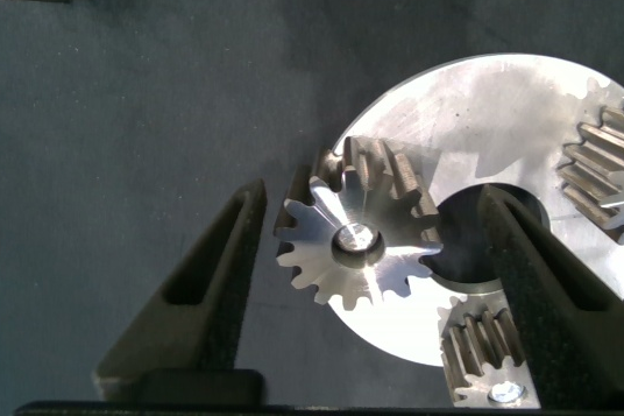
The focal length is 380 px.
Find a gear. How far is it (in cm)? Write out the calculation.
Position in the image: (360, 237)
Opposite edges: (297, 267), (422, 188)
Span in pixels = √((422 − 297)² + (267 − 188)²) = 148 px
True span ≈ 4.5 cm
Distance from the camera = focal length × true span ÷ span in pixels = 380 × 4.5 ÷ 148 = 11.6 cm
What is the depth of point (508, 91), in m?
0.125
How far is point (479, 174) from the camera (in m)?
0.137
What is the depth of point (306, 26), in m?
0.126
